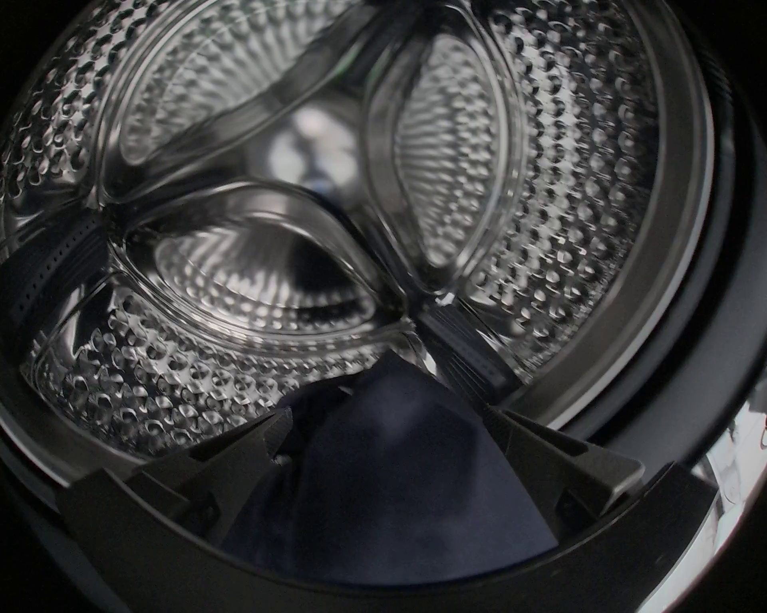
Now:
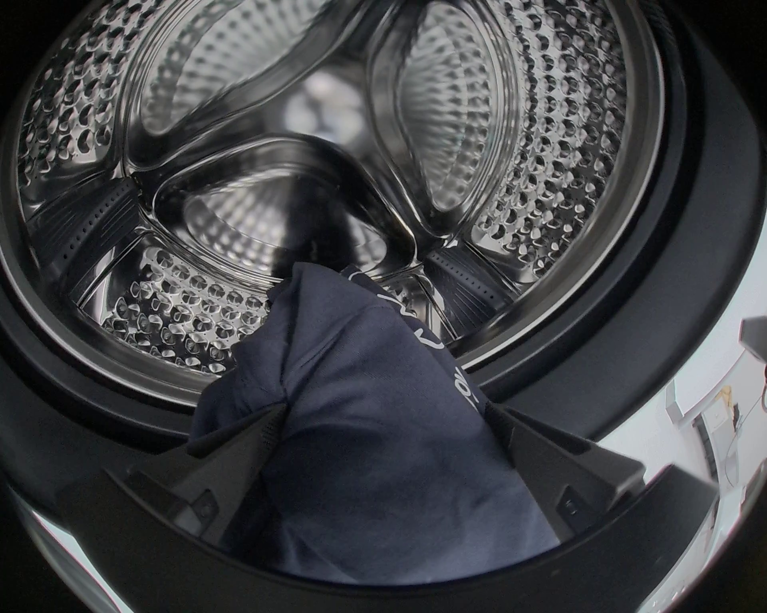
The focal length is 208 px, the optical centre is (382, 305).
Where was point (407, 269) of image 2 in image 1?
[396, 327]
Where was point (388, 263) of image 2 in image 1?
[376, 319]
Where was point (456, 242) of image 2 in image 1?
[450, 300]
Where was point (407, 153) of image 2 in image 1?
[400, 201]
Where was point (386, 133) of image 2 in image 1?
[380, 179]
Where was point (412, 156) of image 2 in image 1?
[406, 205]
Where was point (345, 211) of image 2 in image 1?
[329, 263]
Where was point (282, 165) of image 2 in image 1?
[262, 211]
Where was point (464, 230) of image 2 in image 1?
[459, 287]
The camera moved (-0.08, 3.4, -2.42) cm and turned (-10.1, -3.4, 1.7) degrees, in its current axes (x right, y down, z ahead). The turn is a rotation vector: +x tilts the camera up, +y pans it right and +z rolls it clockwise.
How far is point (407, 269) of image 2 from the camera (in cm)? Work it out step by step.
Same point in image 1: (396, 327)
Lens distortion: small
Without the rotation = (396, 327) rotated by (10.1, 3.4, -1.7) degrees = (409, 290)
Parallax in y = 290 − 269 = 21 px
Pixels from centre = 290 − 305 = -15 px
Depth = (focal length × move down − pixels from centre × move ahead) ÷ parallax = (208 × 3.4 − (-15) × (-2.42)) ÷ 21 = (707.2 − 36.3) ÷ 21 = 670.9 ÷ 21 = 31.9 cm
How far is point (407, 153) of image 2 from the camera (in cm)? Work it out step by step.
Same point in image 1: (400, 201)
Lens distortion: too large to triangulate
Depth ≈ 20.4 cm
